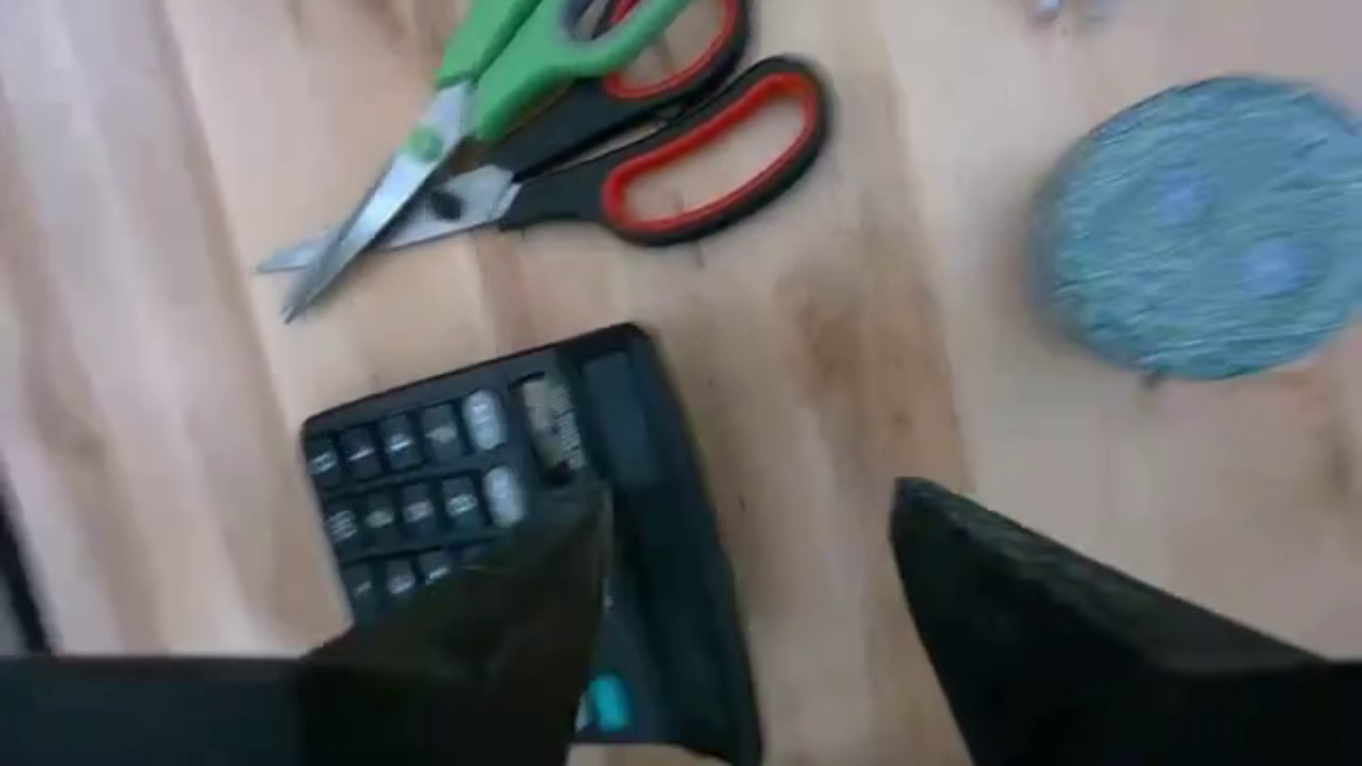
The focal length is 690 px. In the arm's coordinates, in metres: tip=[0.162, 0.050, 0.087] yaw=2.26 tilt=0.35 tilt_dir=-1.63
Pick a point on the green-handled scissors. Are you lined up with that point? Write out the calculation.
Green-handled scissors: pixel (533, 62)
Where the gripper would land: (804, 410)
Gap right in the picture ~ -0.073 m
Gap up in the picture ~ 0.097 m
Picture right, in the arm's axes = (cos(yaw), sin(yaw)) = (cos(2.26), sin(2.26)) = (-0.636, 0.772)
Picture up, in the arm's axes = (-sin(yaw), cos(yaw)) = (-0.772, -0.636)
Move = gap right * picture right + gap up * picture up = -0.073 * (-0.636, 0.772) + 0.097 * (-0.772, -0.636) = (-0.028, -0.118) m
New position = tip + move = (0.162, 0.050) + (-0.028, -0.118) = (0.134, -0.068) m
Distance to move = sqrt((-0.028)**2 + (-0.118)**2) = 0.121 m
Lined up (within 0.02 m)? 0.121 >= 0.02, so no
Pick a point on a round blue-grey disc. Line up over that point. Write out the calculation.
Round blue-grey disc: pixel (1203, 224)
Where the gripper would land: (804, 410)
Gap right in the picture ~ 0.083 m
Gap up in the picture ~ 0.048 m
Picture right, in the arm's axes = (cos(yaw), sin(yaw)) = (cos(2.26), sin(2.26)) = (-0.636, 0.772)
Picture up, in the arm's axes = (-sin(yaw), cos(yaw)) = (-0.772, -0.636)
Move = gap right * picture right + gap up * picture up = 0.083 * (-0.636, 0.772) + 0.048 * (-0.772, -0.636) = (-0.090, 0.034) m
New position = tip + move = (0.162, 0.050) + (-0.090, 0.034) = (0.072, 0.084) m
Distance to move = sqrt((-0.090)**2 + 0.034**2) = 0.096 m
Lined up before moving (within 0.02 m)? 0.096 >= 0.02, so no
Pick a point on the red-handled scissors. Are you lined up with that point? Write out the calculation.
Red-handled scissors: pixel (703, 158)
Where the gripper would land: (804, 410)
Gap right in the picture ~ -0.029 m
Gap up in the picture ~ 0.072 m
Picture right, in the arm's axes = (cos(yaw), sin(yaw)) = (cos(2.26), sin(2.26)) = (-0.636, 0.772)
Picture up, in the arm's axes = (-sin(yaw), cos(yaw)) = (-0.772, -0.636)
Move = gap right * picture right + gap up * picture up = -0.029 * (-0.636, 0.772) + 0.072 * (-0.772, -0.636) = (-0.037, -0.068) m
New position = tip + move = (0.162, 0.050) + (-0.037, -0.068) = (0.125, -0.018) m
Distance to move = sqrt((-0.037)**2 + (-0.068)**2) = 0.077 m
Lined up (within 0.02 m)? 0.077 >= 0.02, so no
